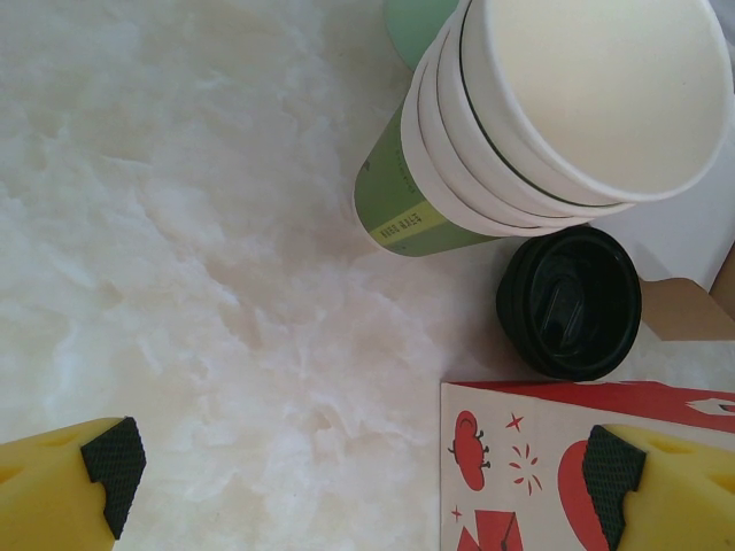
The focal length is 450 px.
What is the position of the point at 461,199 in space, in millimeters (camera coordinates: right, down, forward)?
(34, -27, 153)

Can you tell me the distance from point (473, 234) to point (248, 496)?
0.165 metres

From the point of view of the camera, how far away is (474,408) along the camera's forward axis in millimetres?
228

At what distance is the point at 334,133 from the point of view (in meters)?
0.264

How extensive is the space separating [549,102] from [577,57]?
19mm

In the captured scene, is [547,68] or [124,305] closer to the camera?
[547,68]

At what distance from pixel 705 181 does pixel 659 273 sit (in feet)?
0.302

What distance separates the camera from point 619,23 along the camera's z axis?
0.493 feet

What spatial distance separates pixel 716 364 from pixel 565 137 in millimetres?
273

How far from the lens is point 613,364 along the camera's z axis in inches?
10.36

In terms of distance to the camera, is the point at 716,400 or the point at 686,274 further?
the point at 686,274

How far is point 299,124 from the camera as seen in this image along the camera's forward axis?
0.846 ft

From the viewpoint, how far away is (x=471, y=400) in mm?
232

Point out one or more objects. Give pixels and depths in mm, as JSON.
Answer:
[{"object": "stacked cups", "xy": [574, 103], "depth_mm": 176}]

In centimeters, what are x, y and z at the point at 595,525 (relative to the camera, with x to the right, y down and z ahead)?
(8.2, 8.5, 15.5)

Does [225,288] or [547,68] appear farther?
[225,288]

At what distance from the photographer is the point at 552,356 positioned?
9.99 inches

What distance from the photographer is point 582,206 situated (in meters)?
0.131
